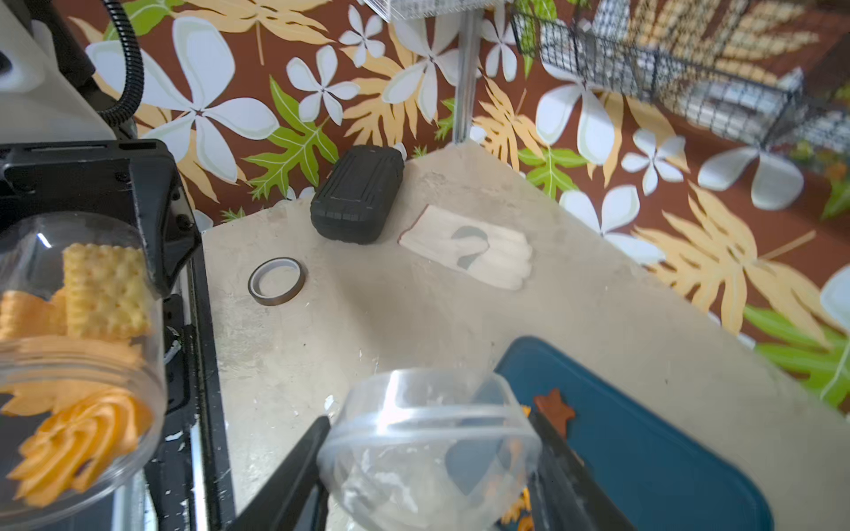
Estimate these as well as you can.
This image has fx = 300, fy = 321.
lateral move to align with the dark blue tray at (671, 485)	right by 282 mm
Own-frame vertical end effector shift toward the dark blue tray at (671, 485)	down
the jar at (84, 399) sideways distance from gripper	left by 130 mm
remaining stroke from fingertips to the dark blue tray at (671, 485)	139 mm
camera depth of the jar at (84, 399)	113 mm
